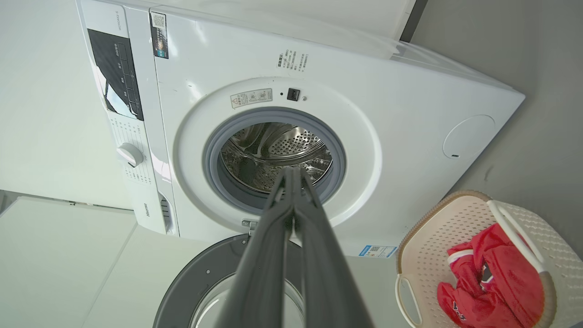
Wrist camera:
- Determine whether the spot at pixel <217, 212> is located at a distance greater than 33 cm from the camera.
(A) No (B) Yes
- B
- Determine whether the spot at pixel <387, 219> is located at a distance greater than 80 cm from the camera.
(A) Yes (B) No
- B
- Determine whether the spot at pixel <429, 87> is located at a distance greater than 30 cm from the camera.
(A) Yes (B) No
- A
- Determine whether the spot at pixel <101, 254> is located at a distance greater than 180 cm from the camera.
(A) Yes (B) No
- B
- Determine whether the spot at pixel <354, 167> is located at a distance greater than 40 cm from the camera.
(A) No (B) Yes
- B
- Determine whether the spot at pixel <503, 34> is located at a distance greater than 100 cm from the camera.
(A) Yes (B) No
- B
